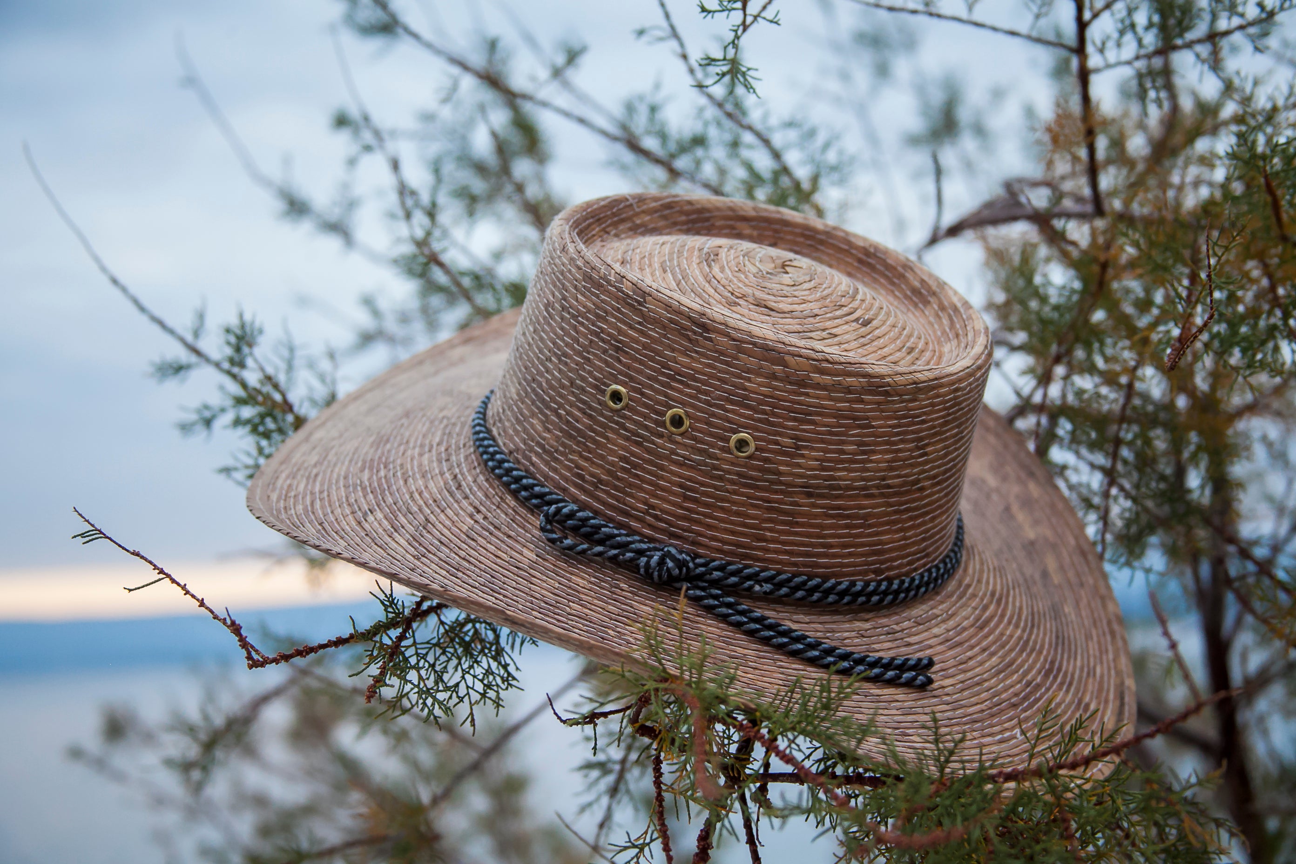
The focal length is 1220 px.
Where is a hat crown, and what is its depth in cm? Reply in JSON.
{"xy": [746, 369], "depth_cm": 44.8}
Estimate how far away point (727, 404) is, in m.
0.453
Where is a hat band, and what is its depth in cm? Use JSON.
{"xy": [725, 573], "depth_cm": 47.0}
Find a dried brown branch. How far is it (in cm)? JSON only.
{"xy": [228, 619], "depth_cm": 44.0}
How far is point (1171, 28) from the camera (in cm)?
65.4
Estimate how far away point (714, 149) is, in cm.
80.4
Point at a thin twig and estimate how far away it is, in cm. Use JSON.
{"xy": [152, 315], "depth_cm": 64.9}
